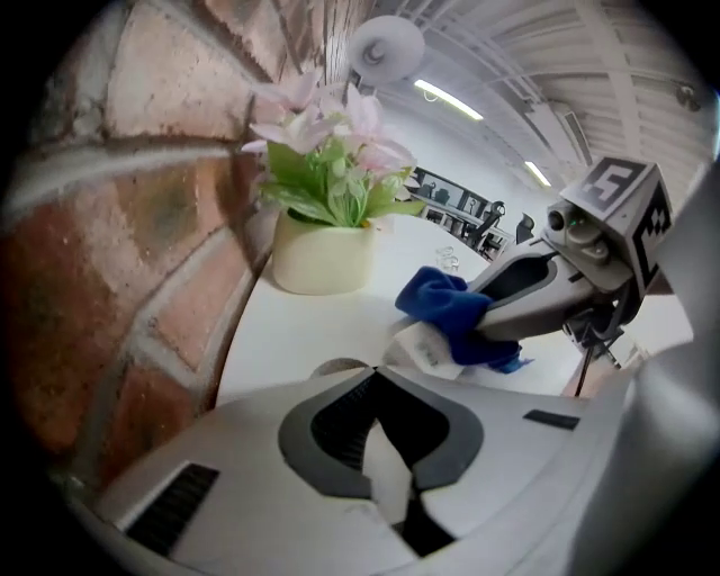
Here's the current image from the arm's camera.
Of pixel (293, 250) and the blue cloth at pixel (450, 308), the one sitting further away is pixel (293, 250).
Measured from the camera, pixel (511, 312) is 10cm away.
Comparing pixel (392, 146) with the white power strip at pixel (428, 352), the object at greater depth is the white power strip at pixel (428, 352).
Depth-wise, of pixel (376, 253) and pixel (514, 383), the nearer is pixel (514, 383).
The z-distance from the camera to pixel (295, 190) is 11cm.
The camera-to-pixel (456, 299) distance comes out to 12cm.
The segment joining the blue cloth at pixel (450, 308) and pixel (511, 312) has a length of 4cm.
